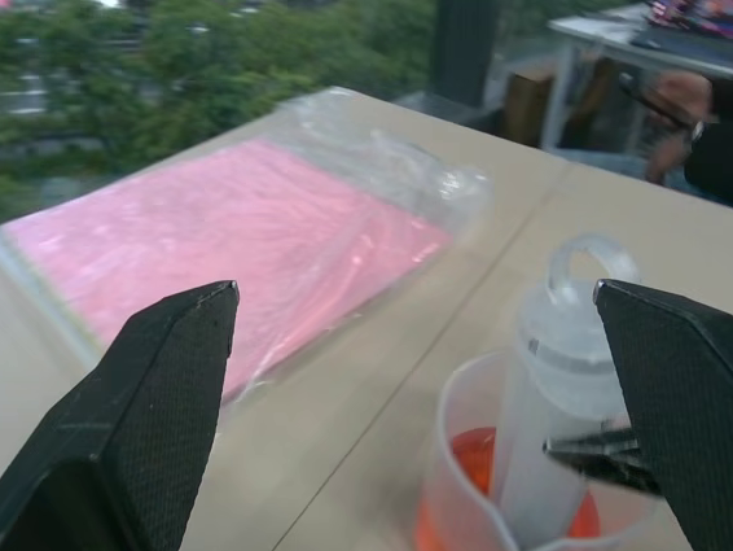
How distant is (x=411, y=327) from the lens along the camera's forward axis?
0.383m

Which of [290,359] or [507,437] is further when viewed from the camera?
[290,359]

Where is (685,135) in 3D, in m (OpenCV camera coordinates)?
(0.549, -0.241, 0.864)

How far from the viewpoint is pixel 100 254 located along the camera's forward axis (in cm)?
39.2

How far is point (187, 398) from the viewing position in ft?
0.246

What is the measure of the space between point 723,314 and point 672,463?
0.023 meters

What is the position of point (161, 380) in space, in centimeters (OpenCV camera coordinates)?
(-2.7, 1.4, 6.8)

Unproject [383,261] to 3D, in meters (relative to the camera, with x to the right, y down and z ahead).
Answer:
(0.015, -0.011, 0.426)

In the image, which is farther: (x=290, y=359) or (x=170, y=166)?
(x=170, y=166)

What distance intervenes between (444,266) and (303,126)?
0.793 ft

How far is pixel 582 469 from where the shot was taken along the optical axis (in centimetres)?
16.8

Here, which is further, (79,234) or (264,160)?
(264,160)

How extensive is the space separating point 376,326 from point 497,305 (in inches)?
4.04

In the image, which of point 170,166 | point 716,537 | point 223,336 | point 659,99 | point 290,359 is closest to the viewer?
point 716,537

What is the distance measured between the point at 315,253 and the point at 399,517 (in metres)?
0.217

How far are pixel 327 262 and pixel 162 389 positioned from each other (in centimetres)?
34.7

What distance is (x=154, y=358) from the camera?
6.7 centimetres

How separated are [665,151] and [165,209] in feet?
2.741

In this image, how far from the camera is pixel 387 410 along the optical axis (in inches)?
12.84

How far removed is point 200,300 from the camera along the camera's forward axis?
0.084 meters

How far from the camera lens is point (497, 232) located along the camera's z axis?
1.593 ft

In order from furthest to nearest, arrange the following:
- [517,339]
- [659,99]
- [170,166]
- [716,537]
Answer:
[659,99], [170,166], [517,339], [716,537]

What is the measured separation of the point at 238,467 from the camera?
0.287 meters
